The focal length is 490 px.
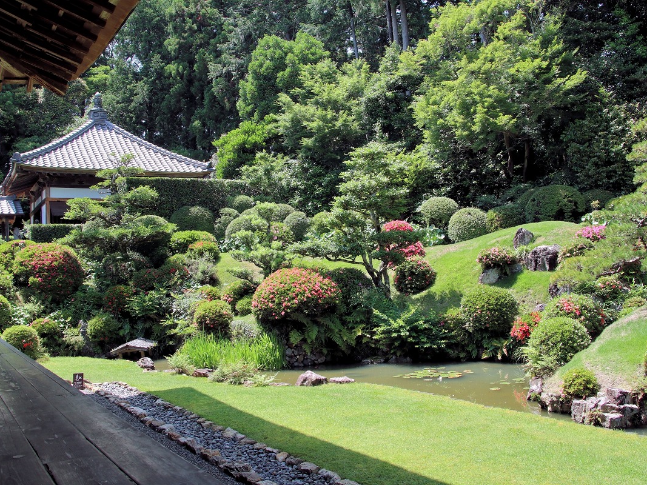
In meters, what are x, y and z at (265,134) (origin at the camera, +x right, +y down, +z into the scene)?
(-3.13, -5.89, 26.84)

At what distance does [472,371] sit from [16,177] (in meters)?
16.7

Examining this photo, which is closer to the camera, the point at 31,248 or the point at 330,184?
the point at 31,248

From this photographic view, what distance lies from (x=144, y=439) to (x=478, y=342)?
9.64m

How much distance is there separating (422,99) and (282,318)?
39.7 ft

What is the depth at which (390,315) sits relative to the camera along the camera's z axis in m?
11.0

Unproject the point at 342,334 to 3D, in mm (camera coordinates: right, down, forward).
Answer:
(416, 2031, 10909)

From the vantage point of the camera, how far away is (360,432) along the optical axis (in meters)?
5.37

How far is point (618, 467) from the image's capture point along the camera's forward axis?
447cm

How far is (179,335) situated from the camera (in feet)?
39.2

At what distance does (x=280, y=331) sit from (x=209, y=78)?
91.6ft

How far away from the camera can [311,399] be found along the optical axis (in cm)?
686

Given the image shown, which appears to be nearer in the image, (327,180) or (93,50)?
(93,50)

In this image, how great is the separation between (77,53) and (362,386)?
6199mm

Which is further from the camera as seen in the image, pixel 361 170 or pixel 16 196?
pixel 16 196

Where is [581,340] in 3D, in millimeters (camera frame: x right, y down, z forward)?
(4267, 1617, 8172)

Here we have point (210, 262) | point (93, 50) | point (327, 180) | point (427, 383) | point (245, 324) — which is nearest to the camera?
point (93, 50)

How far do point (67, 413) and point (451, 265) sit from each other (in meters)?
11.5

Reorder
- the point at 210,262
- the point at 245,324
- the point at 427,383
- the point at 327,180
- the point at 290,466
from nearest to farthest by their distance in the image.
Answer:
the point at 290,466, the point at 427,383, the point at 245,324, the point at 210,262, the point at 327,180

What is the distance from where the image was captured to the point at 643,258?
710 cm

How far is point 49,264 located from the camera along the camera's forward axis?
12.1 metres

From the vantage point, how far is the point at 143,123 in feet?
127

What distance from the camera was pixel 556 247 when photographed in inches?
447
